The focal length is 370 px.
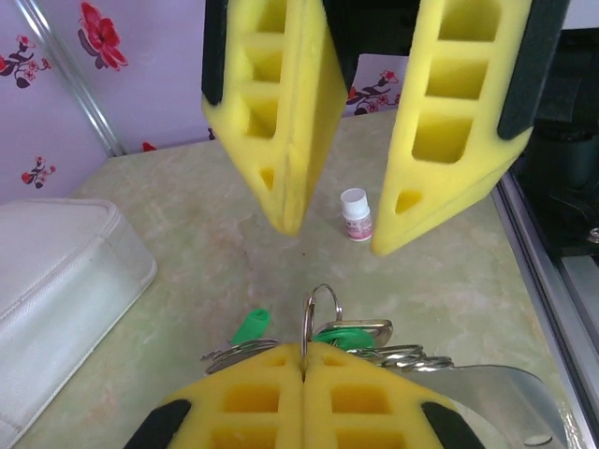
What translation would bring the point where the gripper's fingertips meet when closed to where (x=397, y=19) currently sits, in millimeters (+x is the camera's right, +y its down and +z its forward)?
(30, -95, 21)

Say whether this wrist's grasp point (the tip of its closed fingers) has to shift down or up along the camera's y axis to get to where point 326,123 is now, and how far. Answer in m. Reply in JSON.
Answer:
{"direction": "up", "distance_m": 0.061}

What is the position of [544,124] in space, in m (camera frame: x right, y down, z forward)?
(0.212, -0.086, 0.315)

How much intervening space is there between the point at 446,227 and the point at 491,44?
0.322 metres

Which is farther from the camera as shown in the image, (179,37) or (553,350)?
(179,37)

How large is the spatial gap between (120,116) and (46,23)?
19.8 cm

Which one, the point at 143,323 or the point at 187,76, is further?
the point at 187,76

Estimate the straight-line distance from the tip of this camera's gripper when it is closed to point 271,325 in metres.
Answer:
0.244

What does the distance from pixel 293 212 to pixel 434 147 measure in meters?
0.038

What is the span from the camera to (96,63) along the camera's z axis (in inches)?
28.38

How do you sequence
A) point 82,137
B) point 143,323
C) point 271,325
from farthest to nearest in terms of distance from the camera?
point 82,137 > point 143,323 > point 271,325

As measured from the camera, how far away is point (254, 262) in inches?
15.92

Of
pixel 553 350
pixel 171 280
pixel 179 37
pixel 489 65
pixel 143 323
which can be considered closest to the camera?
pixel 489 65

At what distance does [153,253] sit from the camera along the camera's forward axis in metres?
0.467

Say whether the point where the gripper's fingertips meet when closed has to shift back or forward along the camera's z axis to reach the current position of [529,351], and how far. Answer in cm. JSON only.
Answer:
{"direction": "forward", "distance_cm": 16.0}

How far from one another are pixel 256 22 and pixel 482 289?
0.946ft

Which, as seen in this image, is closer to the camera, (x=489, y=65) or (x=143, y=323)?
(x=489, y=65)

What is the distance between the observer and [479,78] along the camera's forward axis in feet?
0.245

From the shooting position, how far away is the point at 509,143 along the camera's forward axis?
7.2 cm

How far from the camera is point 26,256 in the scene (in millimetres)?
353

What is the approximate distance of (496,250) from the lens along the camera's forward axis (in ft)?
1.086

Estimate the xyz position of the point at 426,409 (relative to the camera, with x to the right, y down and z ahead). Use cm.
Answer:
(2.1, 3.1, 6.2)

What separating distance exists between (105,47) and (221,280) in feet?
1.896

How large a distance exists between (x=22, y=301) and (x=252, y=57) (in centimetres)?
32.6

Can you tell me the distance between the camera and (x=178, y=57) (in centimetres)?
68.7

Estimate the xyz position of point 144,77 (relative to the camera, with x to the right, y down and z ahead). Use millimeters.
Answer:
(-307, -291, 723)

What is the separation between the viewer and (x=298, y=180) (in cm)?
9.5
